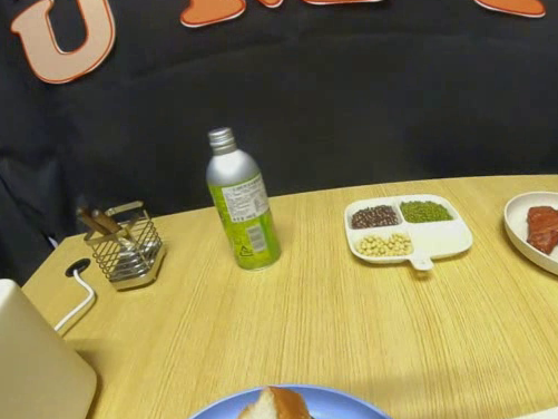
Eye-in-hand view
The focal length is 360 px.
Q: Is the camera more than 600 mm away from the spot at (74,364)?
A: no
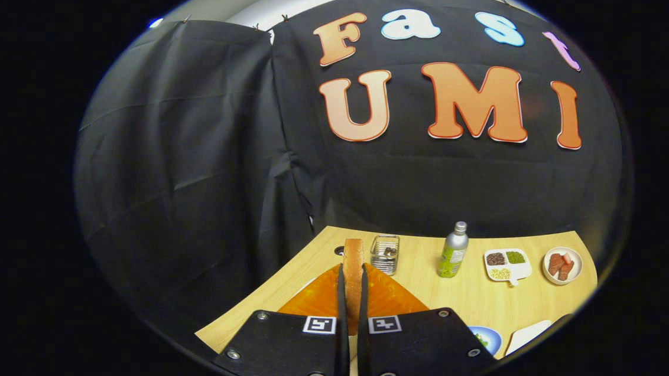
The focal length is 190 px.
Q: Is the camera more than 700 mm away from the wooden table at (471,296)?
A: no
